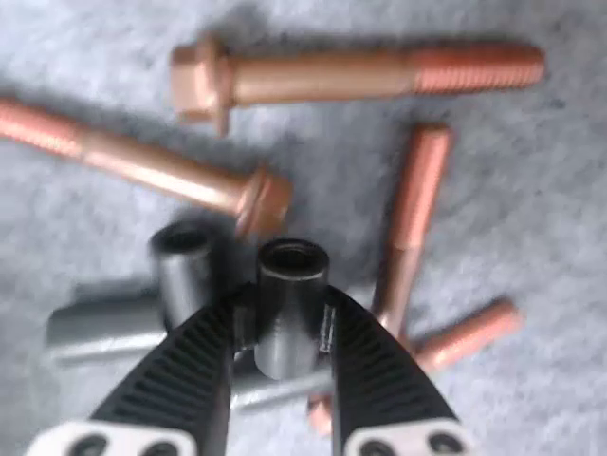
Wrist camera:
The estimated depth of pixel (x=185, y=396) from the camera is 0.085 meters.
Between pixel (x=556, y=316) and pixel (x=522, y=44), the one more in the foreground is pixel (x=522, y=44).
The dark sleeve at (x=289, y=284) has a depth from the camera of 0.098 meters.
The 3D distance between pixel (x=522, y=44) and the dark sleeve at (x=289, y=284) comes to 0.073 meters.
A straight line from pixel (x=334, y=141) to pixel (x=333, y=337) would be 0.050 meters long.
